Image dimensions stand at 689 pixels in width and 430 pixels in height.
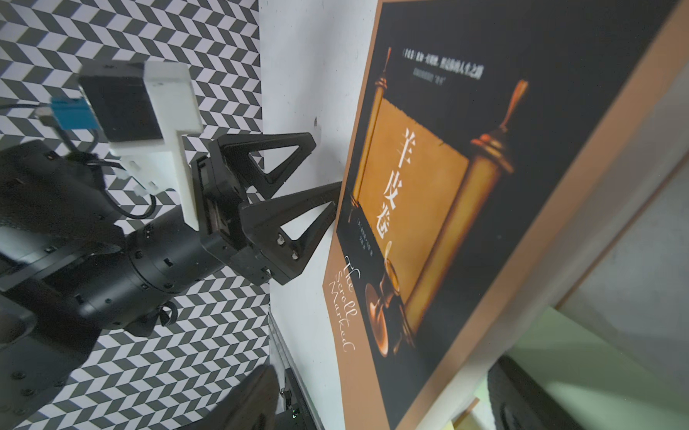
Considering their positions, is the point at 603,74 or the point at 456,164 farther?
the point at 456,164

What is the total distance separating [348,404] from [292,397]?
263mm

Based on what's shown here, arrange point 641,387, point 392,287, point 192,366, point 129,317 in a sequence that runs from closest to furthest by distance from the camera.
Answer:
point 641,387
point 392,287
point 129,317
point 192,366

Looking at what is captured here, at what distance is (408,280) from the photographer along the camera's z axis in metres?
0.106

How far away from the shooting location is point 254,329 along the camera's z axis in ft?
2.006

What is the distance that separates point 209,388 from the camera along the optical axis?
0.270ft

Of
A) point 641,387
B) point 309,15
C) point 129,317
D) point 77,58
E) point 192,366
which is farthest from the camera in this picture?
point 192,366

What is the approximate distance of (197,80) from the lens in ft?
1.651

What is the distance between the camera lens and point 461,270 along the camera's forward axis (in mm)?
80

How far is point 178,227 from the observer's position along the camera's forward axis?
7.29 inches

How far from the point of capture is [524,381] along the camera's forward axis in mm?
72

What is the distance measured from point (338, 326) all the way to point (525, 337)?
128 millimetres

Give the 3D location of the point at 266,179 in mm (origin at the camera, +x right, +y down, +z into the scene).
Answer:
(-74, -32, 251)

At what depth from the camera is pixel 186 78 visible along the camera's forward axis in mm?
134

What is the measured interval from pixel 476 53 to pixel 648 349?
0.087m

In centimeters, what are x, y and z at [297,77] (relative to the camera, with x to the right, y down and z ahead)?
(-5.4, -15.2, 31.1)

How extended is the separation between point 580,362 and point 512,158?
0.205 ft

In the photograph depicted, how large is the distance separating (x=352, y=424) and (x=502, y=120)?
0.576ft

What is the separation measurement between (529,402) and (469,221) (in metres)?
0.046

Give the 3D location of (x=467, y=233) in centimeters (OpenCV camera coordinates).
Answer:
(3.8, 0.5, 7.8)

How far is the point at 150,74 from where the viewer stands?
0.130 m

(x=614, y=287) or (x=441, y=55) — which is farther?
(x=441, y=55)

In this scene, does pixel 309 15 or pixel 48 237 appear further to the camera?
pixel 309 15
